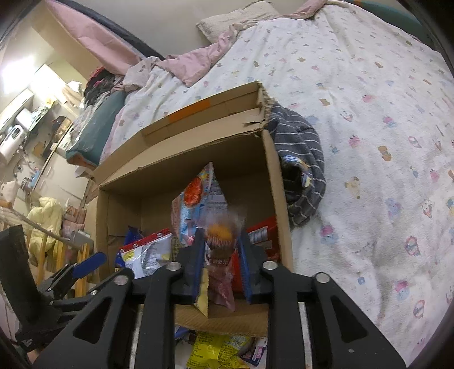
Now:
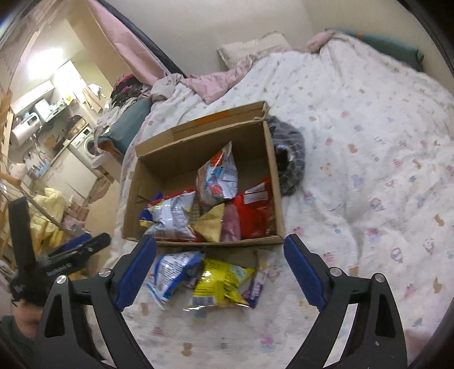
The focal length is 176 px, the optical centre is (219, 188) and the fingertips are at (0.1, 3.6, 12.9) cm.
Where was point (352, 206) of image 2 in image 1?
[383, 246]
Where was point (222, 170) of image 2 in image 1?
[202, 209]
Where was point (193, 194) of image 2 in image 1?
[170, 238]
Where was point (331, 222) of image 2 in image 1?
[355, 269]
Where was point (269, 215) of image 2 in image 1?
[276, 259]
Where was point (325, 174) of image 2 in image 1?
[351, 196]
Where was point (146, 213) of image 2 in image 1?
[120, 260]
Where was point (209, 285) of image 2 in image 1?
[202, 362]
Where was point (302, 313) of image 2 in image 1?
out of view
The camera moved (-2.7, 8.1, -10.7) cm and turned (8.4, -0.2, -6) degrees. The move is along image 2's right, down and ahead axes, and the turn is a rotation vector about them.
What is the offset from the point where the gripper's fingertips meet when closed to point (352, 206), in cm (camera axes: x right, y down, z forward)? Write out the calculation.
Match in image 1: (383, 246)
Lens distortion: too large to triangulate
Depth: about 22.8 cm
Right of the camera: about 22.1 cm
Down from the camera: about 2.9 cm
From the fingertips = (right, down, depth) - fingertips = (22.1, 2.9, 22.8) - (0.1, 3.6, 12.9) = (22.0, -0.7, 9.9) cm
Between the fingers? no
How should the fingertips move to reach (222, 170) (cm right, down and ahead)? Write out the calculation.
Match in image 1: (202, 209)
Lens distortion: small
Corrected for the turn = (202, 209) rotated by (-8.4, 0.2, 6) degrees = (199, 234)
Disparity in y = 234 - 170 = 64 px
Pixels from centre = 234 - 188 = 46 px
Depth = (focal length * move down - pixels from centre * move ahead) / disparity = (176 * 8.1 - 46 * (-10.7)) / 64 = (1425.6 - (-492.2)) / 64 = 1917.8 / 64 = 30.0 cm
Right of the camera = (x - centre x) * depth / focal length = (222 - 219) * 30.0 / 176 = 0.5 cm
Down from the camera = (y - centre y) * depth / focal length = (170 - 188) * 30.0 / 176 = -3.1 cm
From the fingertips = (right, down, depth) - fingertips = (0.5, -3.1, 30.0) - (0.1, 3.6, 12.9) = (0.4, -6.7, 17.1) cm
Between the fingers? no
